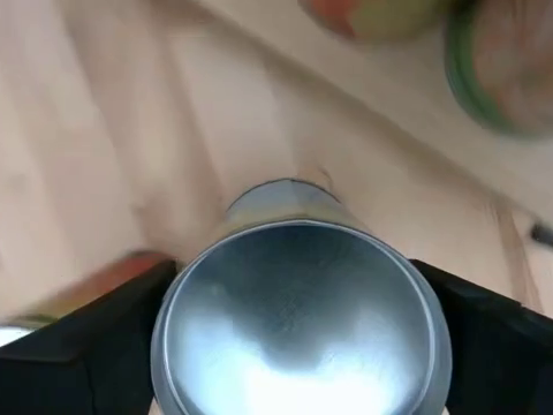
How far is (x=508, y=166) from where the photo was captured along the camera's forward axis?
0.618 ft

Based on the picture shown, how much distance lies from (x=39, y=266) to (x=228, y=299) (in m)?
0.17

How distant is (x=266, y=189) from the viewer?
7.58 inches

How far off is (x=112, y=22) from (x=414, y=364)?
0.680ft

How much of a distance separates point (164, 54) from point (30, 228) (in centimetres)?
12.7

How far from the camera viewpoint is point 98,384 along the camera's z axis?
62 mm

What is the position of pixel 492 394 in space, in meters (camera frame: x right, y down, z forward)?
(0.041, 0.036, 0.073)

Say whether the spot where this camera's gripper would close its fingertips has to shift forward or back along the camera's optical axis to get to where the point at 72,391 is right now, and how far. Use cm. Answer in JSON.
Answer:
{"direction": "back", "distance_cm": 5.5}

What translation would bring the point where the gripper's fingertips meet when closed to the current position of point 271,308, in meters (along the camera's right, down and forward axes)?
(-0.007, 0.008, -0.009)

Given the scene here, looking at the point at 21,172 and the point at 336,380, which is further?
the point at 21,172

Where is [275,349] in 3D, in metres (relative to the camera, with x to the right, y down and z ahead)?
(0.000, 0.038, 0.099)

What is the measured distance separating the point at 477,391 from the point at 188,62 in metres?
0.18

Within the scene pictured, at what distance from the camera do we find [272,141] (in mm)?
196

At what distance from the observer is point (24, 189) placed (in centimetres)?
20.7

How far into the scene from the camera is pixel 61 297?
132 mm

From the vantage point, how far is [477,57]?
0.552 feet

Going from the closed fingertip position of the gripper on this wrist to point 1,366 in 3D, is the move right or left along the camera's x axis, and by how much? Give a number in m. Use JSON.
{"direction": "left", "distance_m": 0.037}

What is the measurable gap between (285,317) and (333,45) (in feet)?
0.47

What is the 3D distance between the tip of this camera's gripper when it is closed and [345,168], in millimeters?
99

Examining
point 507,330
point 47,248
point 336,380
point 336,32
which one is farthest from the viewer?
point 47,248

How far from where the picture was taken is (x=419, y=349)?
8.9 centimetres

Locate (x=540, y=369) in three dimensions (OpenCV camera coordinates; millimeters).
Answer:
(43, 26, 62)

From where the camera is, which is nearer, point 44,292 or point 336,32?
point 336,32

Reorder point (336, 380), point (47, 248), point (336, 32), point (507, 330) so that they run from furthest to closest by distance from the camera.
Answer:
point (47, 248)
point (336, 32)
point (336, 380)
point (507, 330)

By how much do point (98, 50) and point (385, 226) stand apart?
179mm

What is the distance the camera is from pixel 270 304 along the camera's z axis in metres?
0.10

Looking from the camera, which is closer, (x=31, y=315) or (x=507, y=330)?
(x=507, y=330)
